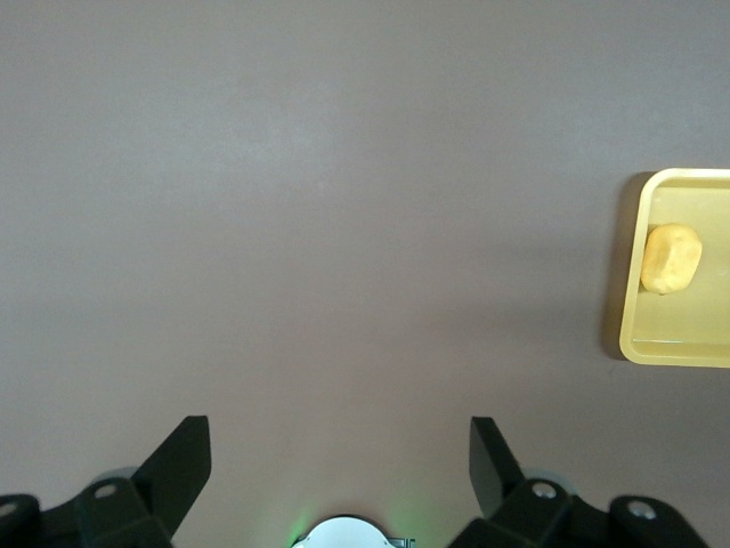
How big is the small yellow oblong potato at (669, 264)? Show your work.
Real size: about 9.1 cm
Edge pixels: (664, 293), (678, 224)
Size in the image = sqrt((678 - 664)^2 + (293 - 224)^2) = 70 px
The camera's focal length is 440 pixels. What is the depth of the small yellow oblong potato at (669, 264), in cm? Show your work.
Distance from the camera = focal length * real size / size in the image = 440 * 9.1 / 70 = 57.2 cm
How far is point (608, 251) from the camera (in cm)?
59.5
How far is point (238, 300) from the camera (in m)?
0.648
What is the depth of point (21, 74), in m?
0.606
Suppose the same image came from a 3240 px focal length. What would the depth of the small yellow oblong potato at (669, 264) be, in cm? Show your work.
Distance from the camera = focal length * real size / size in the image = 3240 * 9.1 / 70 = 421.2 cm
